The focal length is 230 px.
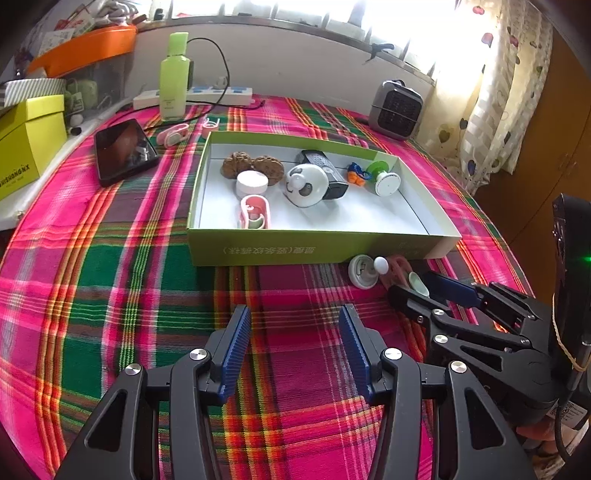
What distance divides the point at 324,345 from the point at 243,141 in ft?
0.678

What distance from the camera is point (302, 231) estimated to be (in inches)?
5.28

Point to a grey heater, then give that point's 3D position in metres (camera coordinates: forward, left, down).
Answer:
(397, 109), at (0.412, -0.224, -0.293)

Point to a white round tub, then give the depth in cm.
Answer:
(252, 183), 18.3 cm

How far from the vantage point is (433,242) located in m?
0.180

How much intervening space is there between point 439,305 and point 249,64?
0.653 metres

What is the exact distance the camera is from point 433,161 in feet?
1.490

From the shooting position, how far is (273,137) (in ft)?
0.746

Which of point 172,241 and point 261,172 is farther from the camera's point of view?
point 261,172

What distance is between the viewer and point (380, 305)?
0.516 ft

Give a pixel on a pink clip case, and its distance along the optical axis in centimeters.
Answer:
(254, 213), 16.9 centimeters

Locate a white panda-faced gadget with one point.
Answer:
[308, 185]

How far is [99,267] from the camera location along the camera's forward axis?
0.121 meters

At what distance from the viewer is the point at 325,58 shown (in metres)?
0.489

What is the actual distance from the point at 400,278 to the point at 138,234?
0.673ft

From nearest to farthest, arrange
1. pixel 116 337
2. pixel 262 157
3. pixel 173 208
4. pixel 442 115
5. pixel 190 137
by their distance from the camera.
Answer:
pixel 116 337 < pixel 173 208 < pixel 262 157 < pixel 190 137 < pixel 442 115

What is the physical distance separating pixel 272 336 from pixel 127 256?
0.392 feet

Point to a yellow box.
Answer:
(27, 140)

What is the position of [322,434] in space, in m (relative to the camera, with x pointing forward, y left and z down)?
(0.091, -0.015, 0.105)

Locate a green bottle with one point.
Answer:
(174,79)

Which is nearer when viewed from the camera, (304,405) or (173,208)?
(304,405)

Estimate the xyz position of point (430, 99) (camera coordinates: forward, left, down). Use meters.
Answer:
(0.595, -0.478, -0.508)

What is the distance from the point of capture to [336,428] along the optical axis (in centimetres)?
9.4
